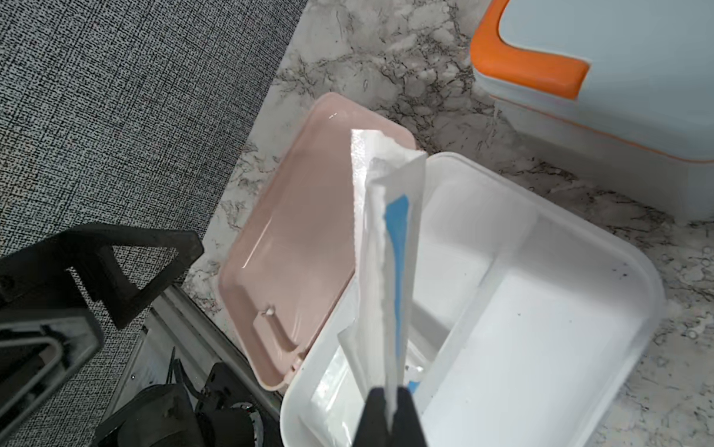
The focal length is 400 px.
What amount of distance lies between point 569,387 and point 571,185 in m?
0.181

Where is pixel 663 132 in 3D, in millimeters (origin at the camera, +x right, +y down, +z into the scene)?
(141, -39, 167)

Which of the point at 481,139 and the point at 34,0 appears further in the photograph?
the point at 34,0

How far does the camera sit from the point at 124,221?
63.7cm

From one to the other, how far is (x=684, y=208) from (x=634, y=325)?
4.73 inches

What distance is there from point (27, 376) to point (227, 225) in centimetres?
47.5

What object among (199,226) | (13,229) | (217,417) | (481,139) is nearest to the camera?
(481,139)

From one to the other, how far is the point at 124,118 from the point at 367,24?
37.3 cm

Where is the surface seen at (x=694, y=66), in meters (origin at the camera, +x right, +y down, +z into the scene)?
(0.156, -0.068, 0.165)

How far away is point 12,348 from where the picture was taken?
0.555ft

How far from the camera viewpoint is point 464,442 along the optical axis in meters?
0.234

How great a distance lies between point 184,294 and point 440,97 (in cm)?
49.8

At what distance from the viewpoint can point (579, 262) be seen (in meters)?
0.209

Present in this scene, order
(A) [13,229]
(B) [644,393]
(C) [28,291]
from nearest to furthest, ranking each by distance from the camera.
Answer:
(C) [28,291] → (B) [644,393] → (A) [13,229]

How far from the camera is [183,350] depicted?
61.1 cm

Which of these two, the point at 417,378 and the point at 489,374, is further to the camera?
the point at 417,378

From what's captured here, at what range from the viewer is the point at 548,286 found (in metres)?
0.224

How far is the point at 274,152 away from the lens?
608 mm

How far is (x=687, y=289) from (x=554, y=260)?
13.0 centimetres

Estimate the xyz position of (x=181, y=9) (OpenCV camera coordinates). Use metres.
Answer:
(-0.258, -0.299, 0.590)

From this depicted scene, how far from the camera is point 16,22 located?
1.597ft

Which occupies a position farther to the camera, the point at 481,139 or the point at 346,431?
the point at 481,139

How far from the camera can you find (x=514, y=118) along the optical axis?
0.277 metres
